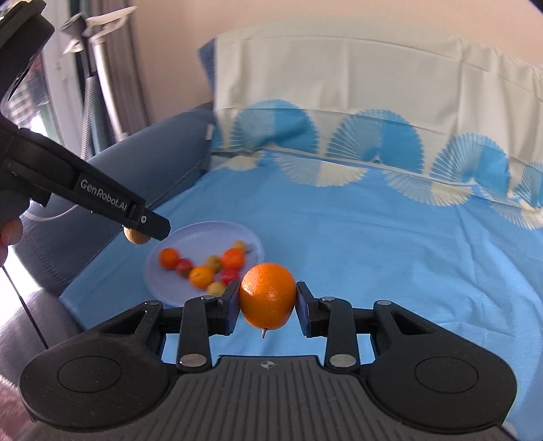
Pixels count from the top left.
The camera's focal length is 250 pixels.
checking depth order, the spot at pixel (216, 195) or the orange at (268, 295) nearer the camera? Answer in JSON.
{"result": "orange at (268, 295)"}
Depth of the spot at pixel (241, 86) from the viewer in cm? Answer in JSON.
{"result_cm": 62.4}
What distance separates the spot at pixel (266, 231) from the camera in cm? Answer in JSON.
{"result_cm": 46.2}
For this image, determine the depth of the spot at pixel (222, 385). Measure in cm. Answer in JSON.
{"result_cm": 4.8}
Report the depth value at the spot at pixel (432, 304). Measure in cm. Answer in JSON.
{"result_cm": 29.7}
